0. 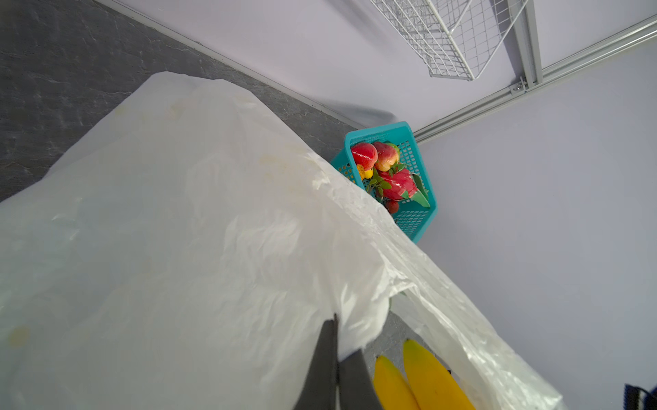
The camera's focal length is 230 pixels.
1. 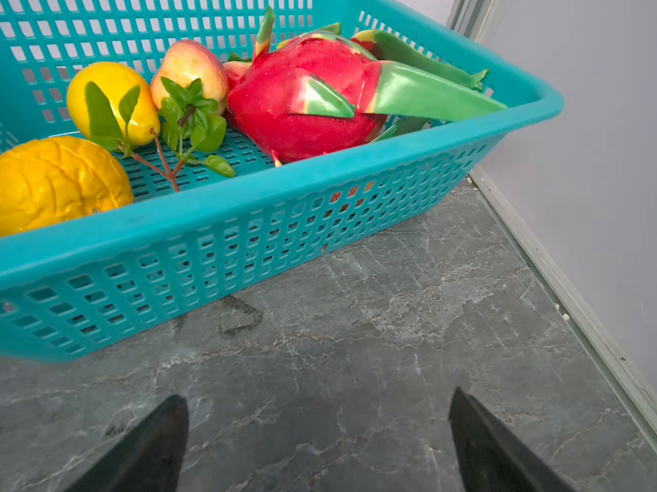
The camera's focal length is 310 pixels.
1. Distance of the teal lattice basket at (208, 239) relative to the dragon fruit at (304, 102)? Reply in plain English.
The distance separating the dragon fruit at (304, 102) and the teal lattice basket at (208, 239) is roughly 12.1 cm.
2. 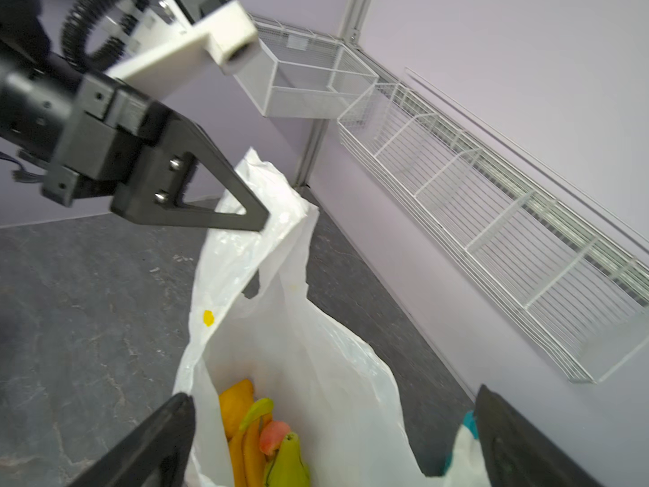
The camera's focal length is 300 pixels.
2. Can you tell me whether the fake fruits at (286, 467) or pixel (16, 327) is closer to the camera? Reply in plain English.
Measured from the camera, the closer of the fake fruits at (286, 467) and pixel (16, 327) is the fake fruits at (286, 467).
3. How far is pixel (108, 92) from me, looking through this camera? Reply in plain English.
The distance between the lens and pixel (108, 92) is 14.9 cm.
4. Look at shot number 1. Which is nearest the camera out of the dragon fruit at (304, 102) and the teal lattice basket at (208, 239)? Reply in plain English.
Looking at the dragon fruit at (304, 102) and the teal lattice basket at (208, 239), what sits nearer the lens is the teal lattice basket.
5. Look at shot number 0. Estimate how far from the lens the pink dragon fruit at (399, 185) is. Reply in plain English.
Judging by eye, the pink dragon fruit at (399, 185) is 59.0 cm from the camera.
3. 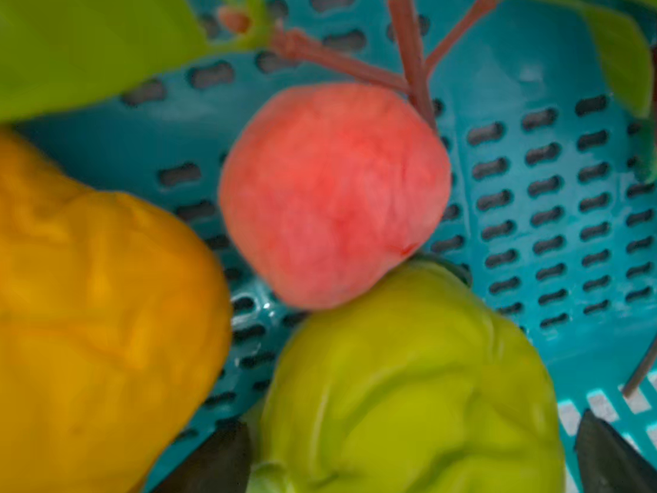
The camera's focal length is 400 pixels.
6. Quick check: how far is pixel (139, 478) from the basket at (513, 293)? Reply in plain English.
The 3D distance between pixel (139, 478) and the basket at (513, 293) comes to 9.7 cm.
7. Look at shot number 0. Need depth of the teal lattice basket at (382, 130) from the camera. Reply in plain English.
From the lens, the teal lattice basket at (382, 130) is about 53.2 cm away.
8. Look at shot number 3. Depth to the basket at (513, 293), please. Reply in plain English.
The basket at (513, 293) is at a depth of 11.5 cm.
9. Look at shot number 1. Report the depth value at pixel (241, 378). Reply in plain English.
The distance between the lens and pixel (241, 378) is 16.4 cm.
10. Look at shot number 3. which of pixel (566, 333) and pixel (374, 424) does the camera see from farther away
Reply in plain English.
Between pixel (566, 333) and pixel (374, 424), the one lying at greater depth is pixel (566, 333).
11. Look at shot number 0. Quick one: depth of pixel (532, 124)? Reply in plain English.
Along the camera's viewing axis, pixel (532, 124) is 62.9 cm out.
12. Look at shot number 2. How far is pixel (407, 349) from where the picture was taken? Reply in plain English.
From where the picture was taken, pixel (407, 349) is about 68.6 cm away.
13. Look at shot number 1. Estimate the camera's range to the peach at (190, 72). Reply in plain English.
The peach at (190, 72) sits 21.5 cm from the camera.
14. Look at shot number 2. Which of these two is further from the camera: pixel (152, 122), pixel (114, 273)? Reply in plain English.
As for pixel (152, 122) and pixel (114, 273), the farther away is pixel (114, 273).
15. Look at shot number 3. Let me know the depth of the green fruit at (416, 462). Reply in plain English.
In camera coordinates, the green fruit at (416, 462) has a depth of 7.3 cm.
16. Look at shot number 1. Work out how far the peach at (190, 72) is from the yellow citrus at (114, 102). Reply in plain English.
The segment joining the peach at (190, 72) and the yellow citrus at (114, 102) has a length of 5.6 cm.
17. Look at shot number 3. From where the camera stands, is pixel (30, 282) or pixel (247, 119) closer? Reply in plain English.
Between pixel (30, 282) and pixel (247, 119), the lens is nearest to pixel (30, 282).
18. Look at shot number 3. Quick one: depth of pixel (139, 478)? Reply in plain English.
Seen from the camera, pixel (139, 478) lies at a depth of 7.8 cm.
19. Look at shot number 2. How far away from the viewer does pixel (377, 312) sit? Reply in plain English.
The estimated depth of pixel (377, 312) from the camera is 72.5 cm.
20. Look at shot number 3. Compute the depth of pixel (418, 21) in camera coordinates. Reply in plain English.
Measured from the camera, pixel (418, 21) is 8.4 cm away.
